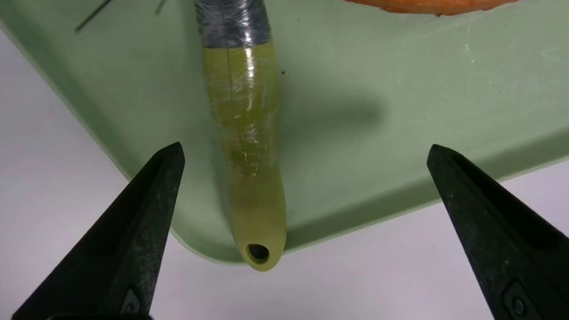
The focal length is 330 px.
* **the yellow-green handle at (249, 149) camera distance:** 13.1cm.
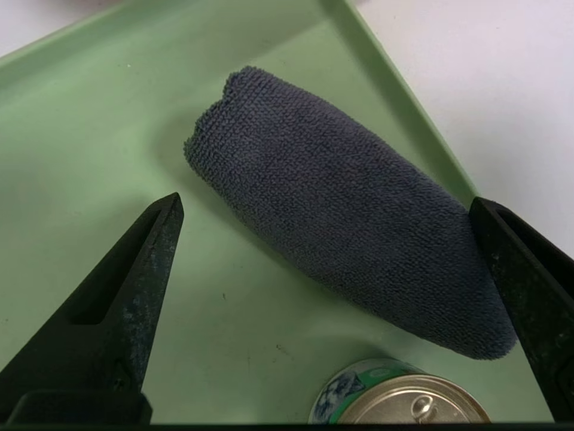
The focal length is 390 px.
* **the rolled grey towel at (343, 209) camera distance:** 11.8cm.
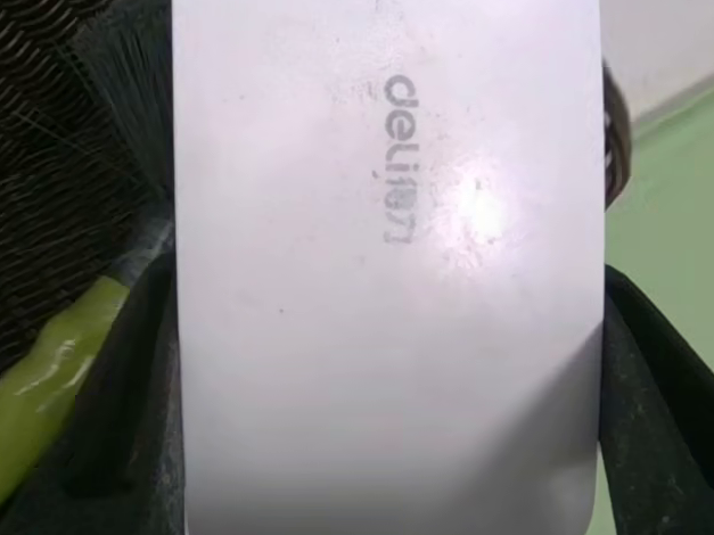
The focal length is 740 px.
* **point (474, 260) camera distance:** 11.5cm.
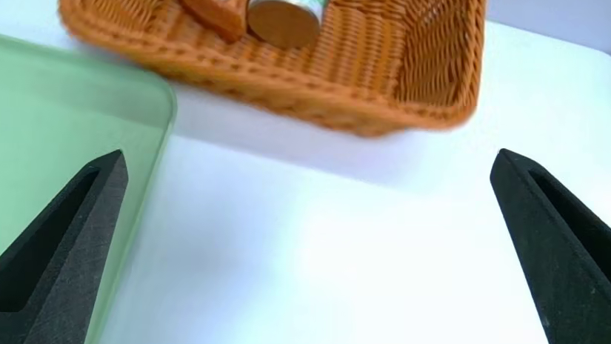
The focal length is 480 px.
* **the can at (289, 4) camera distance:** 37.7cm.
